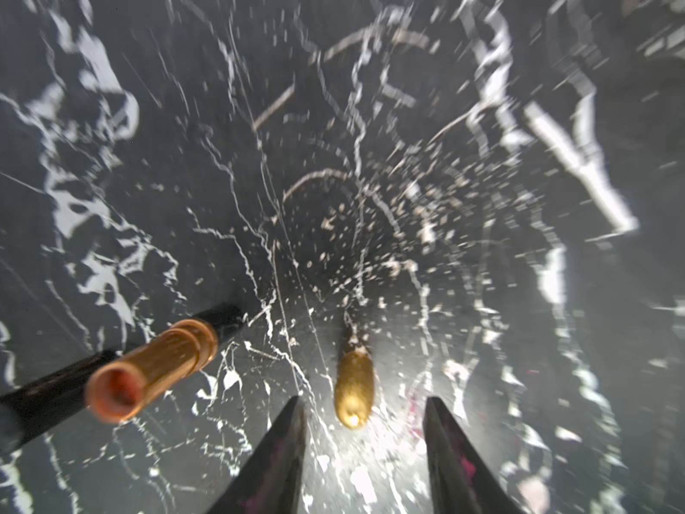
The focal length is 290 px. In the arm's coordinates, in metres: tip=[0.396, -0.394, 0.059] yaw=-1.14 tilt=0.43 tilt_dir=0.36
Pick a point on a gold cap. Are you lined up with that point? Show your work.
Gold cap: at (355, 392)
Going straight down, the gripper lands at: (366, 359)
Error right in the picture ≈ -0.005 m
Error up in the picture ≈ -0.003 m
Picture right, in the arm's axes = (cos(yaw), sin(yaw)) = (cos(-1.14), sin(-1.14)) = (0.418, -0.909)
Picture up, in the arm's axes = (-sin(yaw), cos(yaw)) = (0.909, 0.418)
Move = error right · picture right + error up · picture up = -0.005 · (0.418, -0.909) + (-0.003) · (0.909, 0.418) = (-0.005, 0.003) m
Target = tip + move = (0.396, -0.394) + (-0.005, 0.003) = (0.391, -0.391) m
Distance to move = √((-0.005)² + 0.003²) = 0.006 m
Lined up (within 0.02 m)? 0.006 < 0.02, so yes
